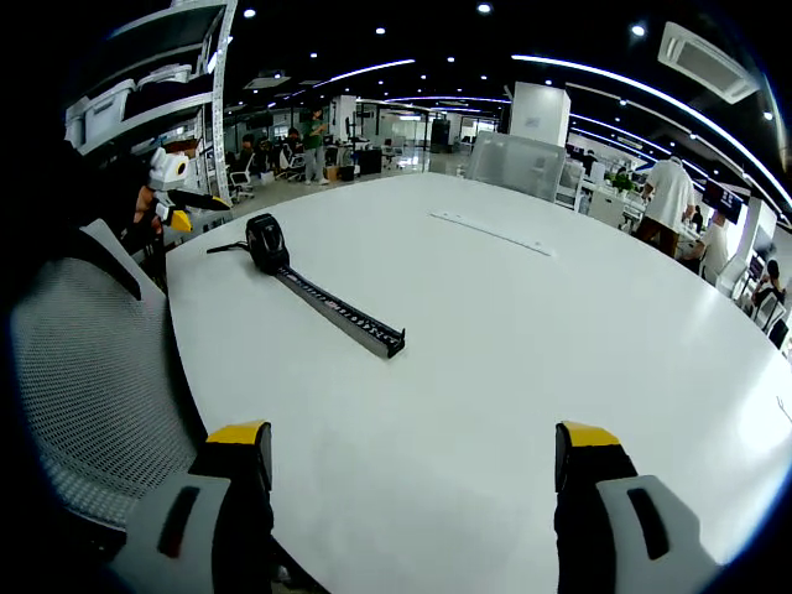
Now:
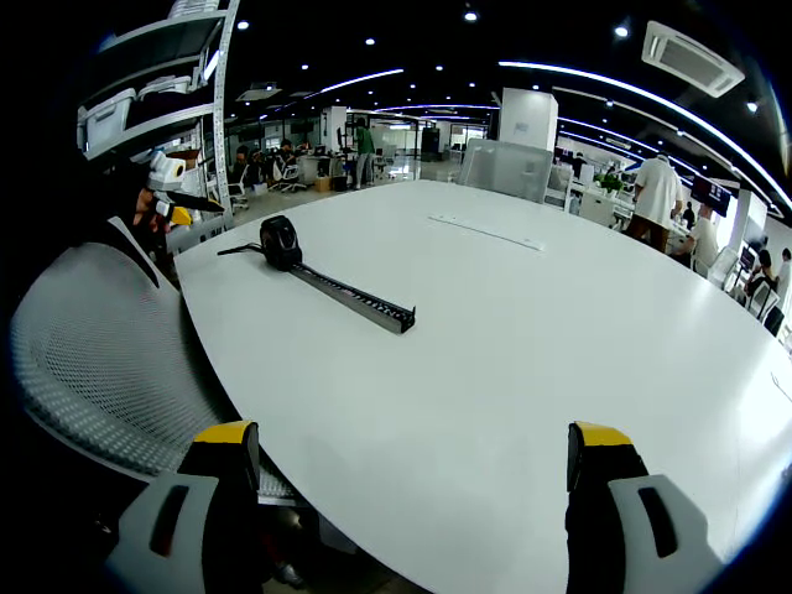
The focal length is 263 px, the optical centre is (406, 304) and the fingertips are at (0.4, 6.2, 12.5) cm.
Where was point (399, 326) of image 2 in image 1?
[386, 350]
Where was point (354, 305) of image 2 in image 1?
[339, 320]
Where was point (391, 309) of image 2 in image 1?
[378, 329]
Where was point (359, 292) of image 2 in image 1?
[345, 305]
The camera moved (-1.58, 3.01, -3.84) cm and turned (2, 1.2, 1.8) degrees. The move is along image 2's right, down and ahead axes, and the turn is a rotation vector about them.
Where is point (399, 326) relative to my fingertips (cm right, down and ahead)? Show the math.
Match in image 1: (386, 350)
Lens distortion: small
Without the rotation = (386, 350) rotated by (-2, -1.2, -1.8) degrees = (382, 360)
Parallax in y = 360 - 326 = 34 px
Pixels from centre = 360 - 304 = 56 px
Depth = (focal length * move down - pixels from centre * move ahead) / parallax = (263 * 3.01 - 56 * (-3.84)) / 34 = (791.63 - (-215.04)) / 34 = 1006.67 / 34 = 29.6 cm
Right of the camera = (x - centre x) * depth / focal length = (399 - 406) * 29.6 / 263 = -0.8 cm
Down from the camera = (y - centre y) * depth / focal length = (326 - 304) * 29.6 / 263 = 2.5 cm
Offset = (right, down, depth) - fingertips = (-0.8, 2.5, 29.6) - (0.4, 6.2, 12.5) = (-1.2, -3.7, 17.1) cm
Between the fingers? no
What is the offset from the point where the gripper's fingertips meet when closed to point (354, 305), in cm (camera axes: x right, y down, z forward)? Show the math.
Match in image 1: (339, 320)
Lens distortion: small
Without the rotation = (339, 320) rotated by (-2, -1.2, -1.8) degrees = (334, 332)
Parallax in y = 332 - 305 = 27 px
Pixels from centre = 332 - 304 = 28 px
Depth = (focal length * move down - pixels from centre * move ahead) / parallax = (263 * 3.01 - 28 * (-3.84)) / 27 = (791.63 - (-107.52)) / 27 = 899.15 / 27 = 33.3 cm
Right of the camera: about -6.7 cm
Down from the camera: about 0.0 cm
Offset = (right, down, depth) - fingertips = (-6.7, 0.0, 33.3) - (0.4, 6.2, 12.5) = (-7.1, -6.2, 20.8) cm
Between the fingers? no
